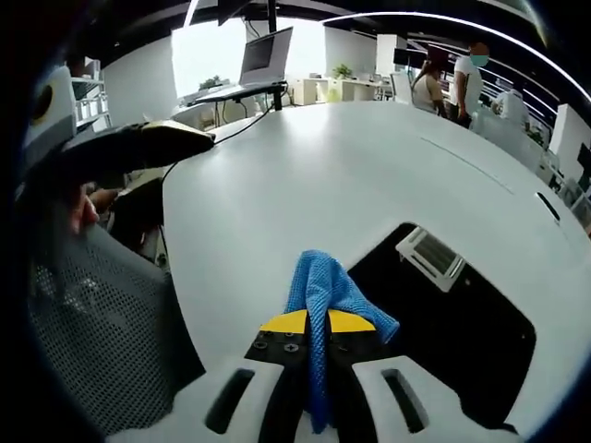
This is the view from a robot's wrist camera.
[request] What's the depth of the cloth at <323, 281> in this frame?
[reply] Roughly 4.6 inches from the viewpoint.
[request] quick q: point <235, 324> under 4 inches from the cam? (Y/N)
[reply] N
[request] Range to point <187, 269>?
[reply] Depth: 6.3 inches.
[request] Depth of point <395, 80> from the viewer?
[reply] The camera is 61.0 inches from point <395, 80>.
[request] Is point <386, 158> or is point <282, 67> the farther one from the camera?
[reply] Point <282, 67> is farther.
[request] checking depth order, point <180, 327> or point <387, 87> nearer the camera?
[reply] Point <180, 327>, by the look of it.
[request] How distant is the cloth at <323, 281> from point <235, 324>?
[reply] Close to 3.0 inches.
